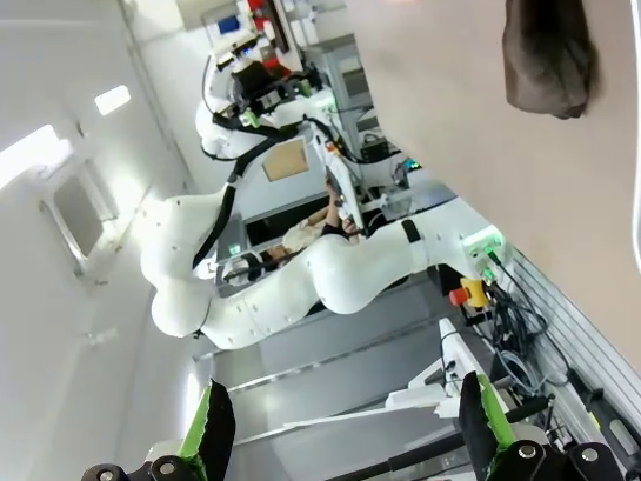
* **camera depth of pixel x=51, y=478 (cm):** 154.5
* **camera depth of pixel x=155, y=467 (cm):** 9.6
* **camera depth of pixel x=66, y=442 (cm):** 177.7
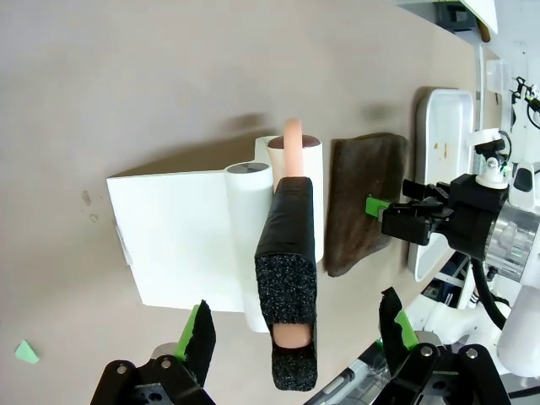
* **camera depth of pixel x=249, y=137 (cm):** 24.8
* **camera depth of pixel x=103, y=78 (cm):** 16.4
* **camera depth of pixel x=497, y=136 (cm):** 26.2
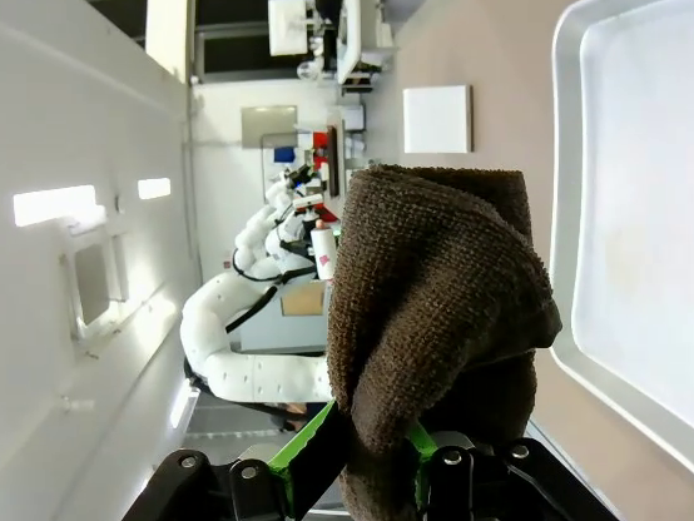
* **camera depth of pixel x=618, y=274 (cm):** 36.9
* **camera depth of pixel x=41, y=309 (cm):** 222.5
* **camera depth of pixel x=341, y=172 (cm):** 251.0
